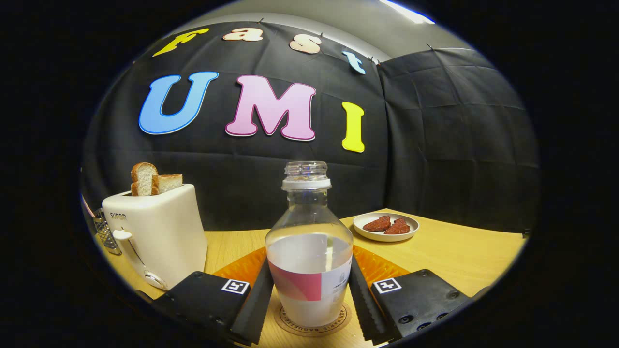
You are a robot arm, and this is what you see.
Estimate the camera's range to pixel <439, 175>.
I'd estimate 28.9 inches.

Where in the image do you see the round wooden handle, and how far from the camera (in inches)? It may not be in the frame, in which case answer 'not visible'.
not visible

Point to a bottle. It may not be in the frame, in which case answer 'not visible'.
<309, 251>

